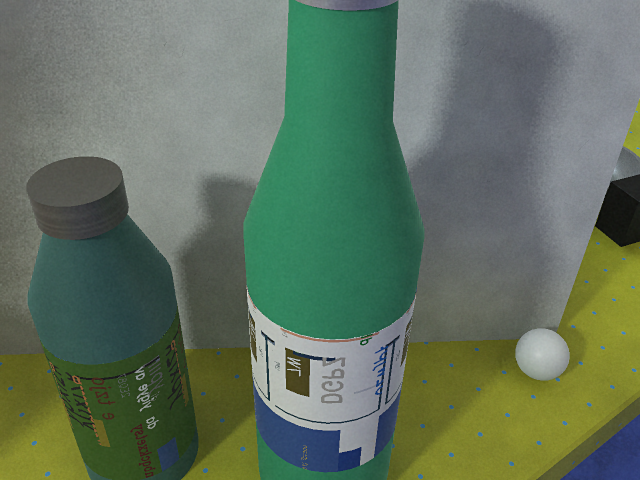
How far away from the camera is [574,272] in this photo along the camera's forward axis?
335 mm

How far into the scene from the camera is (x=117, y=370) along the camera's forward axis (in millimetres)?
233

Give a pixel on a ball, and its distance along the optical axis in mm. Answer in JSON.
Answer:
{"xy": [542, 354], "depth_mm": 325}

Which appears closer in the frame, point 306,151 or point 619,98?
point 306,151

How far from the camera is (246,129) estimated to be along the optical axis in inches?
10.72

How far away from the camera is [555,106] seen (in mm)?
274

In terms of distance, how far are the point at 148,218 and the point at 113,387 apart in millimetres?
88

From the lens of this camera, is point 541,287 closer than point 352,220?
No

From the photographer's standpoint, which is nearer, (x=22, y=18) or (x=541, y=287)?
(x=22, y=18)

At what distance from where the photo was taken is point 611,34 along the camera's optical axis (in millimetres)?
256

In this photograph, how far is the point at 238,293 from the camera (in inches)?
12.99

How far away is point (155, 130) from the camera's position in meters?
0.27

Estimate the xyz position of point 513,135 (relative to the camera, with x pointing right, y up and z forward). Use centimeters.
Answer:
(8.4, 4.6, 28.2)

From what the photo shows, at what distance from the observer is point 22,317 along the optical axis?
0.33 meters

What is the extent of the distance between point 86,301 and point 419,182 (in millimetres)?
153

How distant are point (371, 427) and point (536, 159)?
0.14 metres

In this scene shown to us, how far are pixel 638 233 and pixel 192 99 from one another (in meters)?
0.32

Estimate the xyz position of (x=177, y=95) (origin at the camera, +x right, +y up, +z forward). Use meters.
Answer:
(-0.058, 0.058, 0.261)
